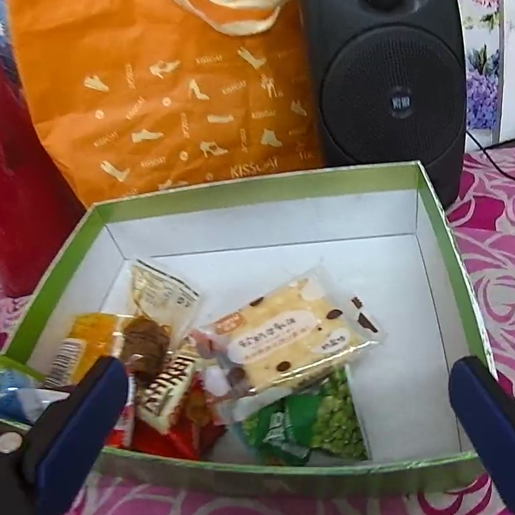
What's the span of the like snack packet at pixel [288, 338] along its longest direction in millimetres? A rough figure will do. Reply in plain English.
In the real world, the longest dimension of the like snack packet at pixel [288, 338] is about 90 mm.
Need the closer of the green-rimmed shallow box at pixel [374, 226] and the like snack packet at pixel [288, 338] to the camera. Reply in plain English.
Measured from the camera, the closer of the green-rimmed shallow box at pixel [374, 226] and the like snack packet at pixel [288, 338] is the like snack packet.
